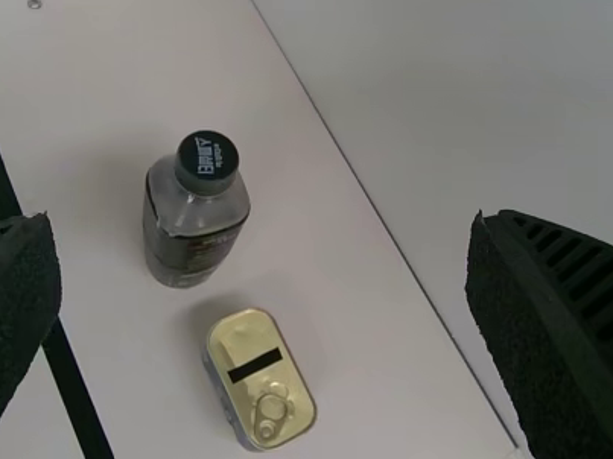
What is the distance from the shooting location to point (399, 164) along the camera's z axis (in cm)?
54.9

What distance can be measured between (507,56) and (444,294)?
9.13 inches

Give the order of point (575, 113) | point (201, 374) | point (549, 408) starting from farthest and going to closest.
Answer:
point (201, 374) → point (575, 113) → point (549, 408)

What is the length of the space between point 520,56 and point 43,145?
402 mm

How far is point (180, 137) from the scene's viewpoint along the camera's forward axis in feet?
1.863

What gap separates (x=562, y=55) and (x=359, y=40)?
20.9 cm

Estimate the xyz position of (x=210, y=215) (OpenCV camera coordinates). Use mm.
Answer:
(-64, -10, 399)

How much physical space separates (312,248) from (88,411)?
231 mm

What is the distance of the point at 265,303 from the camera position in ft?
1.716

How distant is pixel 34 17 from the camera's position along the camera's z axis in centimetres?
57.8

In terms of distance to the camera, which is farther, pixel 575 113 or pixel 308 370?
pixel 308 370

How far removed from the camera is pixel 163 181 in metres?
0.401

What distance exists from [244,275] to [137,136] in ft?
0.547

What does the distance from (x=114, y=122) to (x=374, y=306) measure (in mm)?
296

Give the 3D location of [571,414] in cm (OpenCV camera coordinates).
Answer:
(3.3, 2.3, 7.5)

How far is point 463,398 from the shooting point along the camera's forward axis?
21.23 inches

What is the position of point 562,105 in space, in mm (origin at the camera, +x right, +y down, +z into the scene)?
(168, -81, 387)

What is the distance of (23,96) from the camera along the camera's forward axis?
539 millimetres

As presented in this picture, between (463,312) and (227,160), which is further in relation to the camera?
(463,312)

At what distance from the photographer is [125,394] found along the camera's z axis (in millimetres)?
460

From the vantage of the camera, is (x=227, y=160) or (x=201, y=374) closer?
(x=227, y=160)

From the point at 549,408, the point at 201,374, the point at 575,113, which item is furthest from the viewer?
the point at 201,374

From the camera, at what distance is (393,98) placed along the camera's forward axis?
1.726 ft
